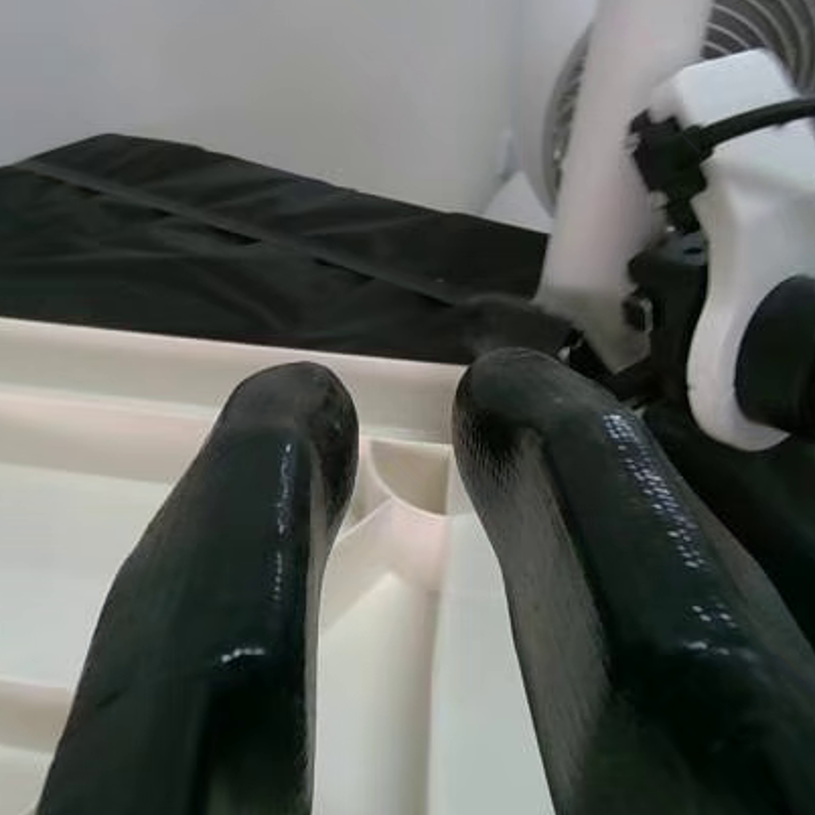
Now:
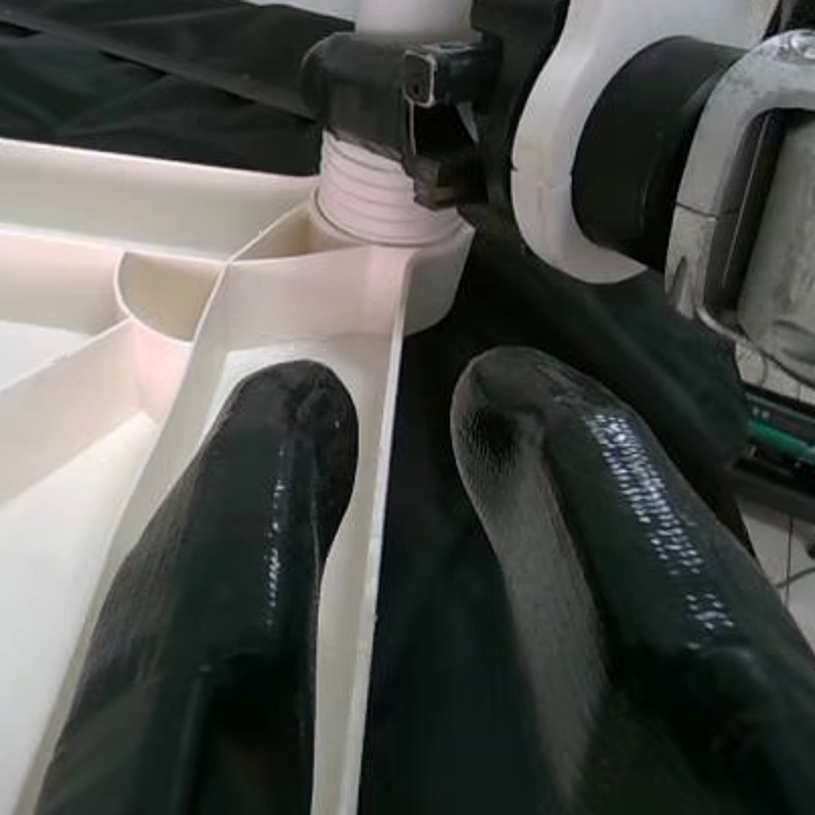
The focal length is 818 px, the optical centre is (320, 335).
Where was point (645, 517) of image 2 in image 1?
on the gripper
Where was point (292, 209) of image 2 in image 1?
hidden
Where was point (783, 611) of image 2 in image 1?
on the gripper
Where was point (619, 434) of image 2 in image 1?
on the gripper
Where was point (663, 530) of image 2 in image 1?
on the gripper
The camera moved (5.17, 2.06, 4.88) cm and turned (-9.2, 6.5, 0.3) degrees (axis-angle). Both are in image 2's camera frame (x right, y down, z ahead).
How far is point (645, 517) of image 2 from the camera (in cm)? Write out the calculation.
Match in image 1: it moves with the camera, so can't triangulate
Depth by eye ≈ 6.4 cm
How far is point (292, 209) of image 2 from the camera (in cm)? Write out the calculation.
Match in image 1: hidden, so can't triangulate
Depth by eye ≈ 27.3 cm
